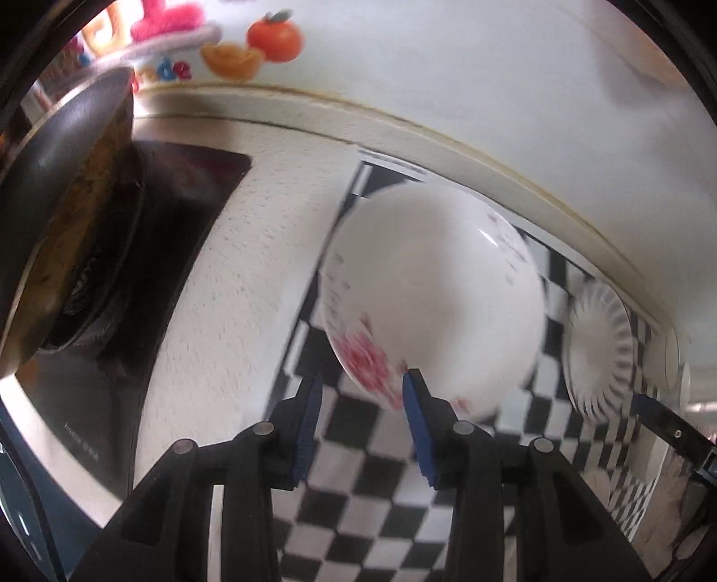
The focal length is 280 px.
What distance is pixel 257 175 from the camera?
0.234 m

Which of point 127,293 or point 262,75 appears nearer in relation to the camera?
point 127,293

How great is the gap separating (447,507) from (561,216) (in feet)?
1.162

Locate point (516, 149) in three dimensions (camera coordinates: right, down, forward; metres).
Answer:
(0.177, -0.173, 0.238)

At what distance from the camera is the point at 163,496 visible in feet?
0.146

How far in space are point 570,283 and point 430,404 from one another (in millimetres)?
288

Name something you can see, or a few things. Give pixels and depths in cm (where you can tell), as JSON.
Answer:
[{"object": "checked mat", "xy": [359, 452], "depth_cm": 19.4}, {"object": "pan", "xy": [67, 193]}, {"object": "bare white worktop", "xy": [251, 278], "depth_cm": 21.3}, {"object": "rose plate", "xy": [430, 296], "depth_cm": 23.0}, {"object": "dark hob", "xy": [148, 251], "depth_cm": 20.2}]

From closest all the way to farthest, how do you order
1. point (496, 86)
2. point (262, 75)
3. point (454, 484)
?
point (454, 484)
point (496, 86)
point (262, 75)

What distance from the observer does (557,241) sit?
0.267m

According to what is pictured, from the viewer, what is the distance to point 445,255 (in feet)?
0.785

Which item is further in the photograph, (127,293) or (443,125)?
(443,125)

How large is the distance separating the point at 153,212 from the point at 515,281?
0.368 meters

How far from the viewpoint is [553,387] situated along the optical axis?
0.228 m

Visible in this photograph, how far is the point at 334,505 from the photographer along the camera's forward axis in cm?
18.1

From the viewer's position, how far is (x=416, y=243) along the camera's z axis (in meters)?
0.238

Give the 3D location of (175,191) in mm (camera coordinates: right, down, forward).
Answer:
(-188, -114, 219)

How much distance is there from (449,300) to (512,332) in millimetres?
73

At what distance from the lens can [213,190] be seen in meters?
0.225
